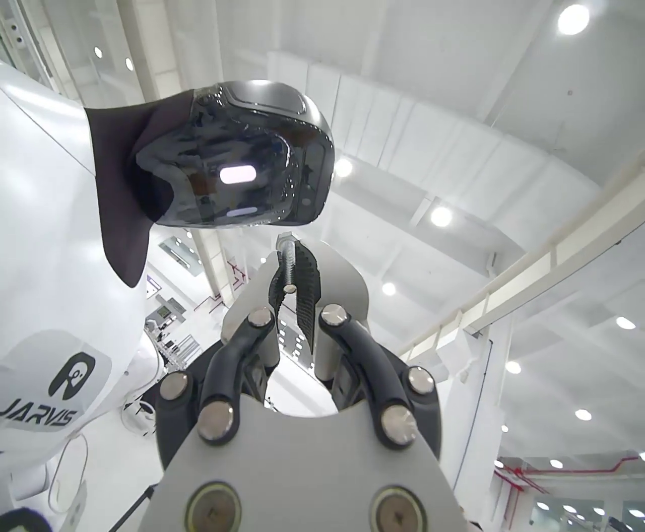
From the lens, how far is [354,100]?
3392mm

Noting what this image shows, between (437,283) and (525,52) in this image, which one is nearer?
(525,52)

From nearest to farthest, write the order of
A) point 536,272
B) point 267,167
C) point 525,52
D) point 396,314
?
point 267,167 → point 525,52 → point 536,272 → point 396,314

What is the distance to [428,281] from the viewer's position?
4.65 m

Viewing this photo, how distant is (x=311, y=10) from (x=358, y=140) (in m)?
1.76

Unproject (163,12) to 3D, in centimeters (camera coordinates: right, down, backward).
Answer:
(-223.2, -385.8, -348.3)

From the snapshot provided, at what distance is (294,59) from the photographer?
345.8 centimetres

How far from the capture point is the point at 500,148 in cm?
275.7

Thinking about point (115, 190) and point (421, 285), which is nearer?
point (115, 190)

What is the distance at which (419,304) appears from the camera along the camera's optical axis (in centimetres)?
512.4

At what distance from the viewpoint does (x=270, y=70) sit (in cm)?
375.0

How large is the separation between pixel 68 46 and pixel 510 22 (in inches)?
273.98

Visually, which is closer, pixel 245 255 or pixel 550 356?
pixel 550 356

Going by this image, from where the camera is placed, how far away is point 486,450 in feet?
12.90

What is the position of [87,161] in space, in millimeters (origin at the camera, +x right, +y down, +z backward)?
(-168, -75, -179)

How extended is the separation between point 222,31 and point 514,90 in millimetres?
4300

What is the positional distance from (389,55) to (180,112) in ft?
12.24

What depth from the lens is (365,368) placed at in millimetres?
72

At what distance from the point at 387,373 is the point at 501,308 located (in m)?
4.75

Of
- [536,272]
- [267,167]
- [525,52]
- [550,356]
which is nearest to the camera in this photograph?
[267,167]

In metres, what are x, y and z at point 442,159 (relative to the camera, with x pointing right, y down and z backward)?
(1.873, -1.375, -3.238)

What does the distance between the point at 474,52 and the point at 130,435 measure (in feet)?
20.12

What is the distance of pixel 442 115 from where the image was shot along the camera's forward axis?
2.90 m
